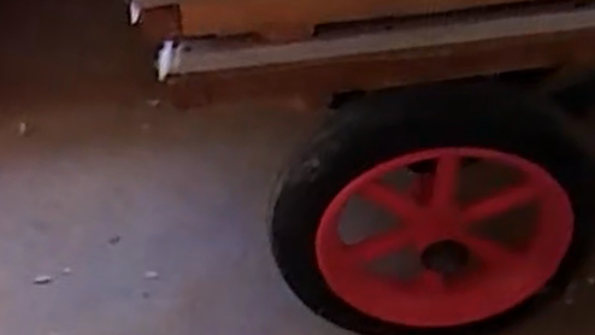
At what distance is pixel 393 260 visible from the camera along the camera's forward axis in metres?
0.809

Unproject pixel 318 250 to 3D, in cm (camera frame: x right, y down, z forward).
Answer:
(1.8, 7.0, 77.3)

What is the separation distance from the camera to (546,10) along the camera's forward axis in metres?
0.550

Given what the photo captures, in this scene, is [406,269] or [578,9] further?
[406,269]

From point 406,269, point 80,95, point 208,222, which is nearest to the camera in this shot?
point 406,269

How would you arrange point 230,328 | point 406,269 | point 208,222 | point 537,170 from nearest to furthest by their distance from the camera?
point 537,170
point 406,269
point 230,328
point 208,222

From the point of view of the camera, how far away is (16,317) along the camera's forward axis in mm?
946

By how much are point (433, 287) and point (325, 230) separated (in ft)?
0.398

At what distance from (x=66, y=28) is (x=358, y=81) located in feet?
3.144

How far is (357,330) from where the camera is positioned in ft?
2.785

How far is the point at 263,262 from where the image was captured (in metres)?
0.936

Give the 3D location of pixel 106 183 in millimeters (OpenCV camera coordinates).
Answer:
(-221, 19, 1067)

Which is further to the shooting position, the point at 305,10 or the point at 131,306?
the point at 131,306

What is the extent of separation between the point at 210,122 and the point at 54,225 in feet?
0.692

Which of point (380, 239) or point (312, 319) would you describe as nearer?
point (380, 239)

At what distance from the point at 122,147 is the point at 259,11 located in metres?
0.607

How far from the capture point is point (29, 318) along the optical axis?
94.4 cm

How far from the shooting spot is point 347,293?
0.810 m

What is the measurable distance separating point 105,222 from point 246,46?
19.95 inches

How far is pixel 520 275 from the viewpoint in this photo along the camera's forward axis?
789 millimetres

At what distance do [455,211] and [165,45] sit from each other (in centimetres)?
30.9

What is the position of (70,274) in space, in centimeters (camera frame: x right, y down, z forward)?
(-24.1, 11.3, 97.6)

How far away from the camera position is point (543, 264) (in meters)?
0.780
